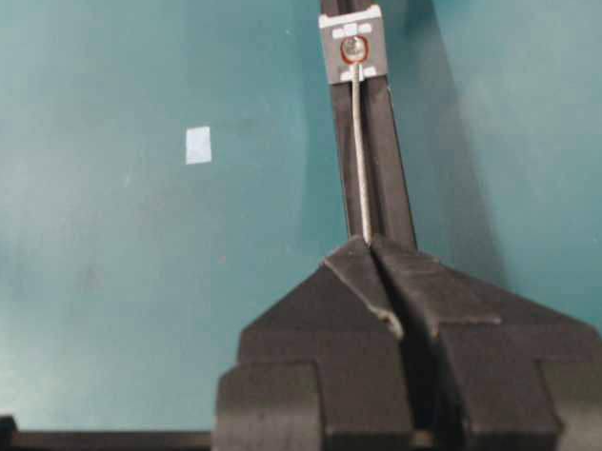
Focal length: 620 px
(1) depth from camera for pixel (55, 280)
(in meters) Tell me briefly.
Solution: 0.241m.
(2) depth from camera for pixel (317, 105)
(in meters) Tell me briefly.
Solution: 0.258m.
(3) depth from camera for pixel (241, 401)
(in meters) Tell me briefly.
Solution: 0.073m.
(4) depth from camera for pixel (172, 416)
(in meters) Tell me briefly.
Solution: 0.207m.
(5) depth from camera for pixel (257, 407)
(in meters) Tell me briefly.
Solution: 0.072m.
(6) depth from camera for pixel (566, 31)
(in meters) Tell me briefly.
Solution: 0.253m.
